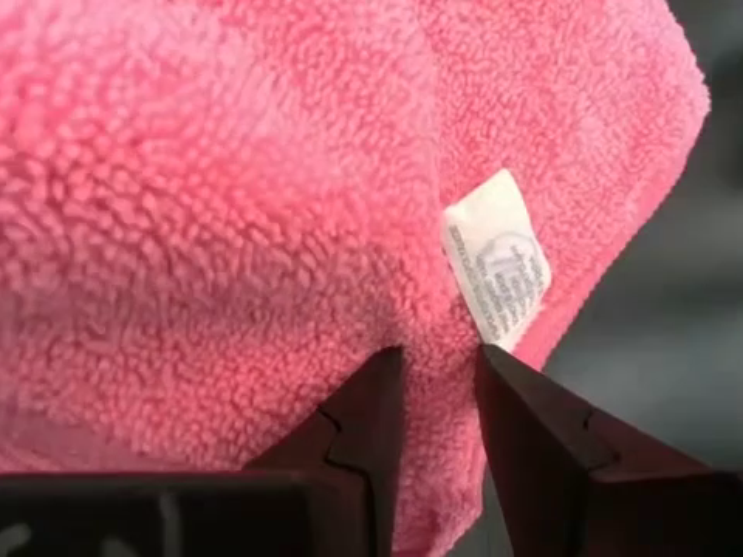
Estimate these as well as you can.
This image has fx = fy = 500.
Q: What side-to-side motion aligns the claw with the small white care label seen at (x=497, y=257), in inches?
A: 0.5 in right
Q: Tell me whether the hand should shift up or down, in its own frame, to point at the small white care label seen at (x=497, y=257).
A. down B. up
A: B
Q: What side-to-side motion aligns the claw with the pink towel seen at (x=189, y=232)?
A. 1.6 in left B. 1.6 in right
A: A
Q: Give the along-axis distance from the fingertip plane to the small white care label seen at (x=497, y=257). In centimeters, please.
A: 1.0 cm
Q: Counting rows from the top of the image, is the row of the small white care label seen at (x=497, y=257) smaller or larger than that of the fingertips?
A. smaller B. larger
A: A
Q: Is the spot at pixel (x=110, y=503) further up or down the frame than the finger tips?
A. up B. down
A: B
